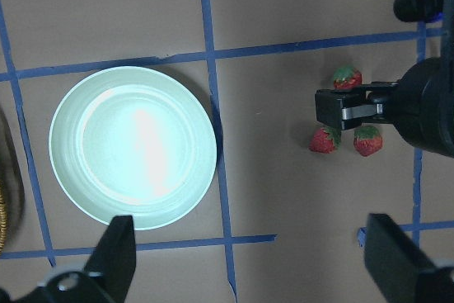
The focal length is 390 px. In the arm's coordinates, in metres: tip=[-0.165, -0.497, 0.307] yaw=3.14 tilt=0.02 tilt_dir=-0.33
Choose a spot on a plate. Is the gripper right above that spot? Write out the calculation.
Plate: pixel (133, 148)
Spot straight below the gripper: (241, 113)
Gap right in the picture ≈ -0.130 m
Gap up in the picture ≈ -0.039 m
Picture right, in the arm's axes = (cos(yaw), sin(yaw)) = (cos(3.14), sin(3.14)) = (-1.000, 0.002)
Picture up, in the arm's axes = (-sin(yaw), cos(yaw)) = (-0.002, -1.000)
Move = gap right * picture right + gap up * picture up = -0.130 * (-1.000, 0.002) + (-0.039) * (-0.002, -1.000) = (0.130, 0.039) m
Target = tip + move = (-0.165, -0.497) + (0.130, 0.039) = (-0.035, -0.458) m
Length of the move = sqrt(0.130^2 + 0.039^2) = 0.136 m
Lined up (within 0.02 m)? 0.136 >= 0.02, so no
